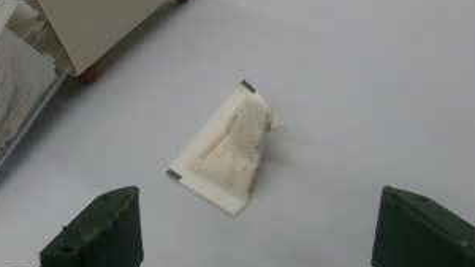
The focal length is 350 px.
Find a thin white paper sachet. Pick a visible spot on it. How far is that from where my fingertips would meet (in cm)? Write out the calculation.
Where the fingertips would meet: pixel (253, 203), depth ≈ 11.2 cm
Thin white paper sachet: pixel (216, 165), depth ≈ 17.9 cm
Forward = object depth - fingertip depth = 17.9 - 11.2 = 6.7 cm
Right of the fingertips ≈ -1.4 cm
Down from the fingertips ≈ -1.6 cm
Straight-line distance = √(forward² + right² + down²) = √(6.7² + (-1.4)² + (-1.6)²) = 7.0 cm
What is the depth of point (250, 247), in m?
0.154
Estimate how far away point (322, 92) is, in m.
0.209
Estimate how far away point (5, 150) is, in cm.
19.9
